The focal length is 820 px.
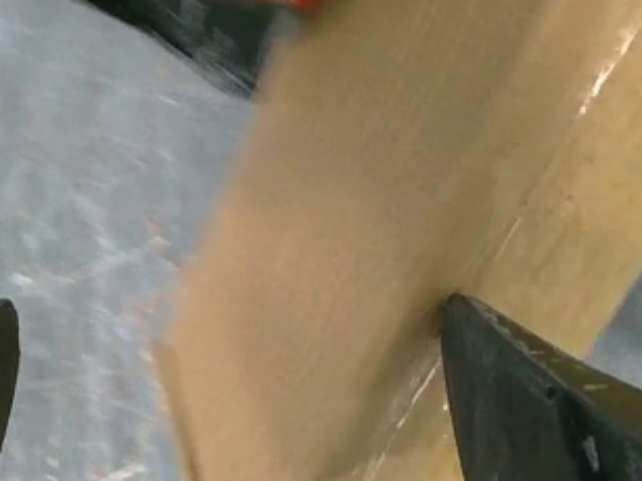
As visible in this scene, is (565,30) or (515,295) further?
(515,295)

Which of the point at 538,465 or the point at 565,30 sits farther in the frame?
the point at 565,30

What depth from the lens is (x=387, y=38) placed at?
17.0cm

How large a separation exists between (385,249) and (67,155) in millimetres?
188

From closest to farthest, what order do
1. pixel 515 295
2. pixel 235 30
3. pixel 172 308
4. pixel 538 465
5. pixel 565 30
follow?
1. pixel 538 465
2. pixel 565 30
3. pixel 515 295
4. pixel 235 30
5. pixel 172 308

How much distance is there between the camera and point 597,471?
91mm

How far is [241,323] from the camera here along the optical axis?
20.4cm

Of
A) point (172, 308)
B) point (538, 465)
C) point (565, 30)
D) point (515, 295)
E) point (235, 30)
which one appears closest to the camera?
point (538, 465)

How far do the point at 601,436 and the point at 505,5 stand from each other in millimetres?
78

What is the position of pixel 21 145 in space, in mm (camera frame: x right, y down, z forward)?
(-120, -38, 317)

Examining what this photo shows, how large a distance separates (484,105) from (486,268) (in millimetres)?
29

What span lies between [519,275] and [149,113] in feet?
0.560

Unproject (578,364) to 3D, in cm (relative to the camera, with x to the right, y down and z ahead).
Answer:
(3.4, 1.6, 11.4)

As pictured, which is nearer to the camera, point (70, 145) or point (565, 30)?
point (565, 30)

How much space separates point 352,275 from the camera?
0.543 ft

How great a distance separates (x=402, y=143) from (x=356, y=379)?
4.6 centimetres

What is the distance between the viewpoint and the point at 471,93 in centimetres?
14.3

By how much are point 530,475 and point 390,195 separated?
6.5cm

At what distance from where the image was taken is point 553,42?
13.3 cm

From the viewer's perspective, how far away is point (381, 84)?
0.168 metres

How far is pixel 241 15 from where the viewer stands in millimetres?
206

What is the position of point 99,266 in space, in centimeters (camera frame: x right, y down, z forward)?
(-8.4, 1.0, 30.6)

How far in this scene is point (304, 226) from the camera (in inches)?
7.35
